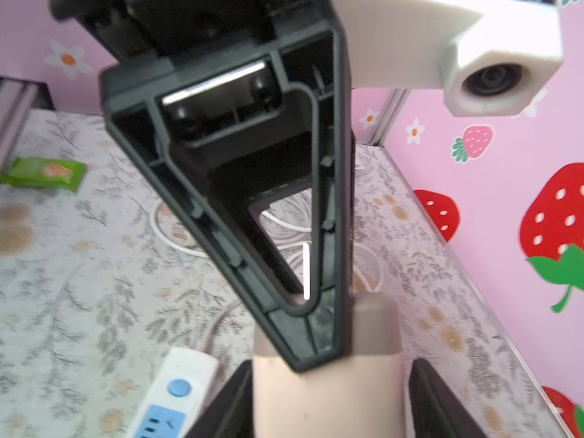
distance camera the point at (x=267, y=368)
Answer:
8.0 cm
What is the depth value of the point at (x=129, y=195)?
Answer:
47.4 cm
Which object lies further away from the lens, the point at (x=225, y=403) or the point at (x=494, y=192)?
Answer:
The point at (x=494, y=192)
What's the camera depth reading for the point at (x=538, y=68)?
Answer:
8.6 cm
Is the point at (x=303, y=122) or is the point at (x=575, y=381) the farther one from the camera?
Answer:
The point at (x=575, y=381)
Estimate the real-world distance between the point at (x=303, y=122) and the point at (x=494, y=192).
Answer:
58.8 cm
